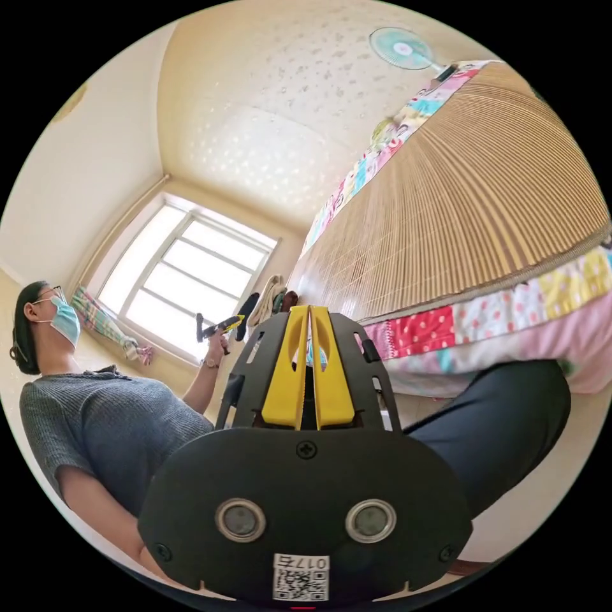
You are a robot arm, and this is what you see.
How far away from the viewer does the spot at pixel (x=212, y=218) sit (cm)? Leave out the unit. 209.9
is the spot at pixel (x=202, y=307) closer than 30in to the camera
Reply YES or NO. NO
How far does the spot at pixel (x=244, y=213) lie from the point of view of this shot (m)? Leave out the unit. 2.123
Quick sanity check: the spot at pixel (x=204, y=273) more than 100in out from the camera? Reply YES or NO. NO
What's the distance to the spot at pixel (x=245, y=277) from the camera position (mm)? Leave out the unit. 2146
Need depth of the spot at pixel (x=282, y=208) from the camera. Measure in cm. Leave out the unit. 203.6
